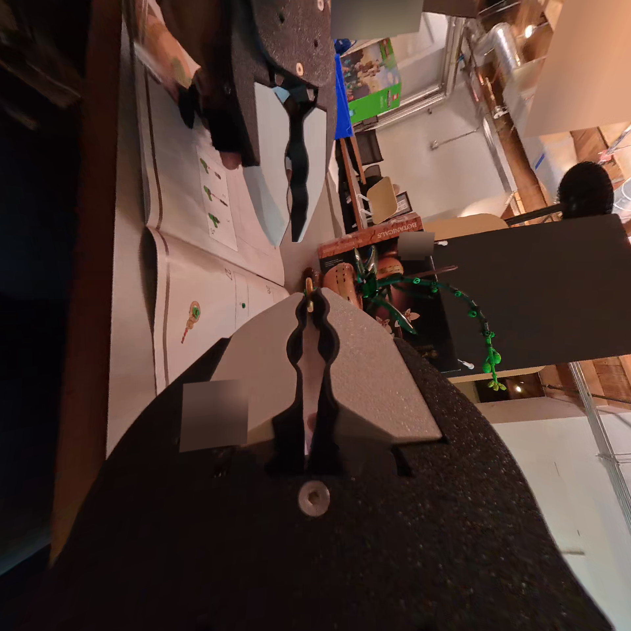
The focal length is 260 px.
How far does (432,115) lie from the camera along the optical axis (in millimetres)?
4974

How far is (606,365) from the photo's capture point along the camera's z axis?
3.758 meters

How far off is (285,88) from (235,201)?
102 millimetres

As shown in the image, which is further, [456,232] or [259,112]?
[456,232]

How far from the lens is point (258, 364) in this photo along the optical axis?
0.084 m

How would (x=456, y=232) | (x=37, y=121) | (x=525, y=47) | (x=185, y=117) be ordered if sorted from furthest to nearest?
(x=525, y=47)
(x=456, y=232)
(x=37, y=121)
(x=185, y=117)

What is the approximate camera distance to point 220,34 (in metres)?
0.134

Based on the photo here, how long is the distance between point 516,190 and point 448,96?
2.291 metres

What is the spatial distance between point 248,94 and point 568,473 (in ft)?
17.922

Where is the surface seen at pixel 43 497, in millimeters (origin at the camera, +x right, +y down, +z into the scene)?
(-156, 104, 152)

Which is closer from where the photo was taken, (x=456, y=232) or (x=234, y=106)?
(x=234, y=106)

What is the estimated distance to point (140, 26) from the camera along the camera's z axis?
6.98 inches

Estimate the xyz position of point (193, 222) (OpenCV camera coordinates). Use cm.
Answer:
(-8.6, -6.5, 18.7)

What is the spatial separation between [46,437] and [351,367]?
0.631 feet

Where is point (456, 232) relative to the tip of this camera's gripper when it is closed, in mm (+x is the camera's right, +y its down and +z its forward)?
(306, -168, 428)

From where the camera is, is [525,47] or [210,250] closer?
[210,250]

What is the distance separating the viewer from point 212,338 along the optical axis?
181 mm

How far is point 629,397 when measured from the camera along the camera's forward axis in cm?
338.6

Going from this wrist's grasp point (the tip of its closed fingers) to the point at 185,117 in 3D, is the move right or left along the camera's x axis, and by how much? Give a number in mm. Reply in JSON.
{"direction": "left", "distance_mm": 98}

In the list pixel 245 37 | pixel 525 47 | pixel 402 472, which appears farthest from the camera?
pixel 525 47

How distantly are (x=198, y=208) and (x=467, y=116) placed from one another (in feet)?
20.950

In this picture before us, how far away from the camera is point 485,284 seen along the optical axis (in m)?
0.535

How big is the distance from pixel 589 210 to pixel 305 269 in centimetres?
188.8

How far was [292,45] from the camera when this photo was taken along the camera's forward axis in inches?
6.00

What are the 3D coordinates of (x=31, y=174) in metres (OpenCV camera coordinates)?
(-0.179, -0.089, 0.166)

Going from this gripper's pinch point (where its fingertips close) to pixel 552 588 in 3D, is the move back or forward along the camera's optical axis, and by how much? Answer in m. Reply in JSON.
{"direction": "back", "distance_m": 0.101}

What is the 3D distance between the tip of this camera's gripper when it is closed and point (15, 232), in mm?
179
